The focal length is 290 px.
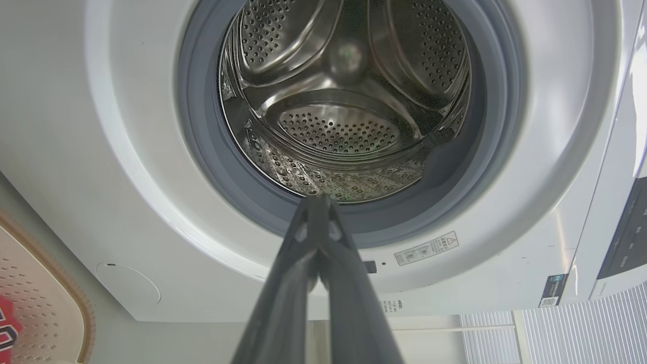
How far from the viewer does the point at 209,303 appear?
0.473m

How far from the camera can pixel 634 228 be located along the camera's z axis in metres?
0.318

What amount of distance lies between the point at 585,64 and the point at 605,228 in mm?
192

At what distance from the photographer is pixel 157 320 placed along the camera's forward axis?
1.733 ft

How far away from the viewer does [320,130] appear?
0.729m

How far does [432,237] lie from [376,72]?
402 mm

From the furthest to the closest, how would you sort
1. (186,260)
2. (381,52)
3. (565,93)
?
(381,52), (186,260), (565,93)

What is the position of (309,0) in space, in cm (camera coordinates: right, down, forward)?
(-2.7, -35.7, 58.2)

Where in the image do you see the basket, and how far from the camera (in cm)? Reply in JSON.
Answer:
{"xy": [34, 289], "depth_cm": 32.9}

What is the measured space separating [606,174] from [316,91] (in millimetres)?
529

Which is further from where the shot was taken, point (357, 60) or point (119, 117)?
point (357, 60)

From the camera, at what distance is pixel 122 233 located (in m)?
0.405

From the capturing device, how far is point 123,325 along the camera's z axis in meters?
0.544

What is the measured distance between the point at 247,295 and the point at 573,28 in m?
0.486

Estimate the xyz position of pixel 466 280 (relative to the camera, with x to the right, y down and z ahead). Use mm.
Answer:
(184, 127, 376)

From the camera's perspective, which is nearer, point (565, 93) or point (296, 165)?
point (565, 93)

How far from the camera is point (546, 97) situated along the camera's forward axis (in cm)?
26.5

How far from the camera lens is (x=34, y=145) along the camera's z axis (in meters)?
0.343
